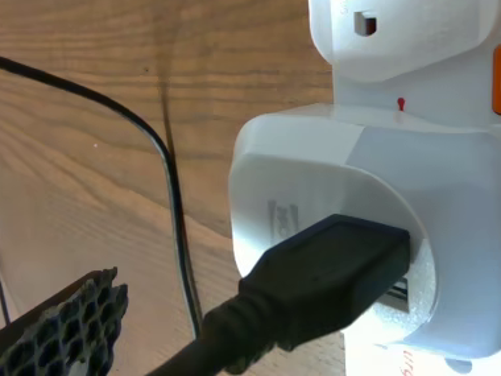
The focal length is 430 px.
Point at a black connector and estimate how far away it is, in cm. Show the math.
Pixel: (319, 277)
Edge pixels: (257, 263), (301, 344)
Apparent size = sqrt((301 - 257)**2 + (344 - 263)**2) = 92 px
True size ~ 1.3 cm
Distance = focal length * true size / apparent size = 430 * 1.3 / 92 = 6.1 cm
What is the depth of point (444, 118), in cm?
10.1
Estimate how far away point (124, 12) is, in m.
0.224
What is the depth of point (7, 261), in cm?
45.7
